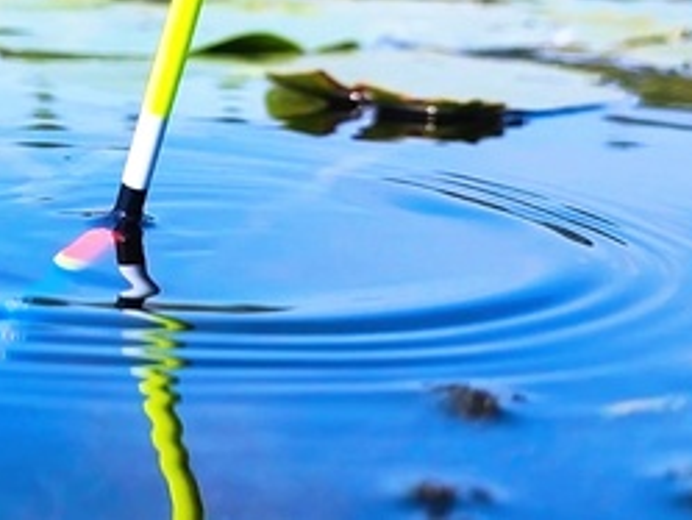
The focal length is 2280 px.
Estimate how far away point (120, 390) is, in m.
0.573
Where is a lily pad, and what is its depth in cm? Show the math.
Location: (432, 98)
Opposite edges: (268, 98), (621, 93)
Apparent size = sqrt((621 - 268)^2 + (98 - 93)^2) = 353 px
Physical size ≈ 14.3 cm
Distance = focal length * physical size / apparent size = 2280 * 14.3 / 353 = 92.4 cm
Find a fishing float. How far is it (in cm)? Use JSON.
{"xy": [140, 151], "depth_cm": 60.9}
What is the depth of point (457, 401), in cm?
57.0
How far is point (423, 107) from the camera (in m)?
0.897
